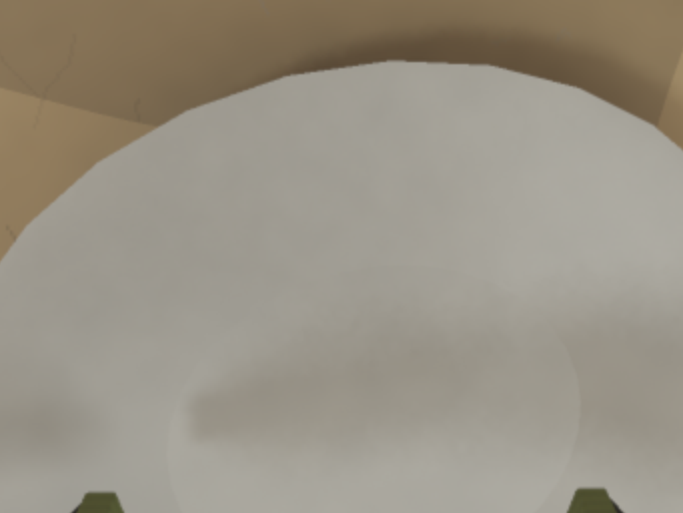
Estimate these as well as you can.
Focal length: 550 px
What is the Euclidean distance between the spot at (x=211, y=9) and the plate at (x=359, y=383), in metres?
0.074 m.
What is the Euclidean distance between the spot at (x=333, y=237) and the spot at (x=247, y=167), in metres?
0.020 m.
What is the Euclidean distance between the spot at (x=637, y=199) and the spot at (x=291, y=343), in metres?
0.068 m.
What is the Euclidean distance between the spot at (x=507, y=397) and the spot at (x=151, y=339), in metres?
0.077 m.
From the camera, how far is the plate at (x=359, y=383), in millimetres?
114 mm.
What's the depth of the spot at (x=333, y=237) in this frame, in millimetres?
97 mm.
